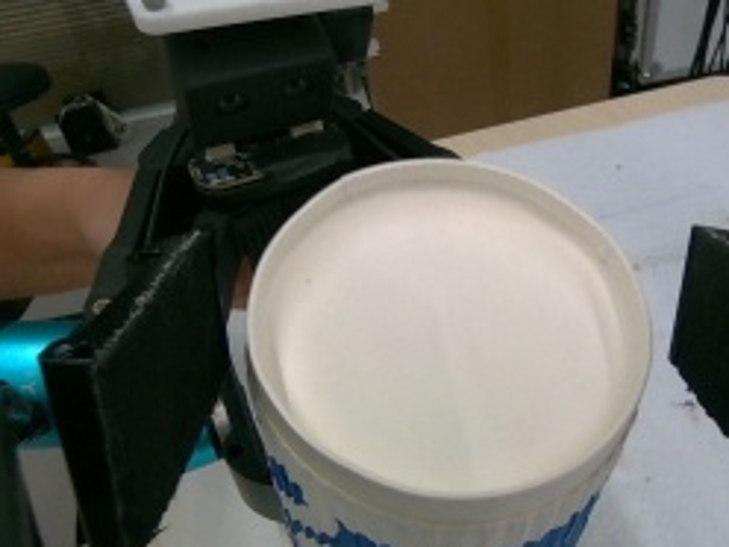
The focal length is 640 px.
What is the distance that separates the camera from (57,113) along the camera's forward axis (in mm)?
2405

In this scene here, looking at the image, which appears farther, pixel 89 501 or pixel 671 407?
pixel 671 407

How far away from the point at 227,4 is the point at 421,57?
5.863 feet

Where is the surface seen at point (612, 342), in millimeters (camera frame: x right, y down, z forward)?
(35, 10, 88)

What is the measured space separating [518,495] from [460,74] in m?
1.921

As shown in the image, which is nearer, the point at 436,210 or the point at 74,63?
the point at 436,210

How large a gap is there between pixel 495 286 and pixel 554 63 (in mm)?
1975

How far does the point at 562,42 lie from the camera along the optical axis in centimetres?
185.4

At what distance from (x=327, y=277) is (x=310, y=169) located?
104mm

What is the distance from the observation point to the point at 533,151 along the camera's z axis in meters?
0.539

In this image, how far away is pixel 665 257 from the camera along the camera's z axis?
1.296ft

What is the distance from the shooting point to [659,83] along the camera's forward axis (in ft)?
6.218

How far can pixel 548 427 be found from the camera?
80 millimetres

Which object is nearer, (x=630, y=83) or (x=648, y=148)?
(x=648, y=148)

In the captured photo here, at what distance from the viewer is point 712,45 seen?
123.4 cm

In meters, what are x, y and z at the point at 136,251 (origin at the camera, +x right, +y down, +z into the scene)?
(-0.058, -0.006, 0.168)

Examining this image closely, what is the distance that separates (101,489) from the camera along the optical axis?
6.7 cm
